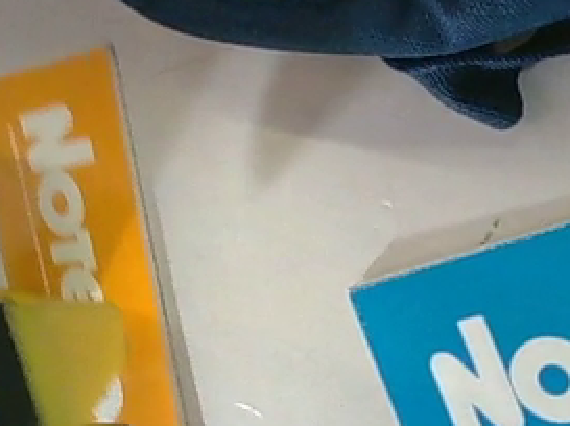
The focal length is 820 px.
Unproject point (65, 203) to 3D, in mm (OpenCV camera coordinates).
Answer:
(-60, -3, 243)

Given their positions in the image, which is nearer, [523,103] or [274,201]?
[523,103]

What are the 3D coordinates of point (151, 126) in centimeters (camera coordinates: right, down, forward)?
(-3.3, -2.2, 21.8)

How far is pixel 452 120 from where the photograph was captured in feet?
0.55

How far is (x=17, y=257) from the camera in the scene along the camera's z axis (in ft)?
0.85

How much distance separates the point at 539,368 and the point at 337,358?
5.1 centimetres

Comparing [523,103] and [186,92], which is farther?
[186,92]

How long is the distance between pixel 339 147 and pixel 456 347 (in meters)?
0.05

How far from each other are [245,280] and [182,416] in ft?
0.15

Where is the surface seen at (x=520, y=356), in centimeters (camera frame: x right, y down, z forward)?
(4.9, 3.0, 16.5)

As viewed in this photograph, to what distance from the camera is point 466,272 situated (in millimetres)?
169

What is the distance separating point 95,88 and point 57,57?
0.02 metres

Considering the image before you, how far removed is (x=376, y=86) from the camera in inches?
6.92

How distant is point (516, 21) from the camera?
0.377 ft

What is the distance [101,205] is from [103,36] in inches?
1.79

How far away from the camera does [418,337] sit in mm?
179

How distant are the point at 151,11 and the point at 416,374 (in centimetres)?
9.4

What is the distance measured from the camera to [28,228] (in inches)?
10.02

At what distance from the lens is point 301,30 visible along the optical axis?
5.12 inches

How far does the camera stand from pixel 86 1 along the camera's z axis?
225 mm
